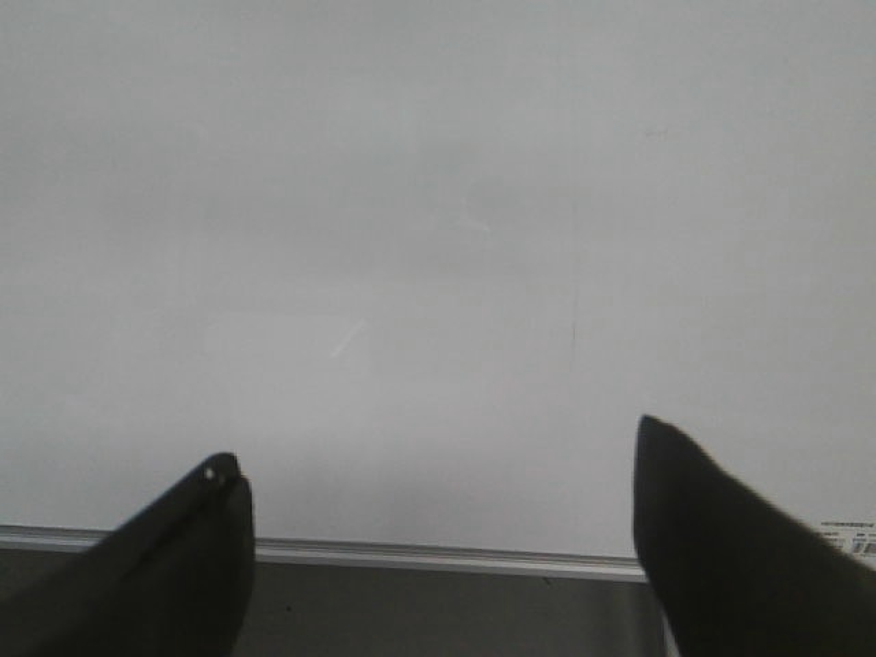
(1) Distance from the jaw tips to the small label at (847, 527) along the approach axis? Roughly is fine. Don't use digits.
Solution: Twenty-one centimetres
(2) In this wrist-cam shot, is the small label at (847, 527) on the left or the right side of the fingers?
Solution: Right
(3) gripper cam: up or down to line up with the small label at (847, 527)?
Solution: Down
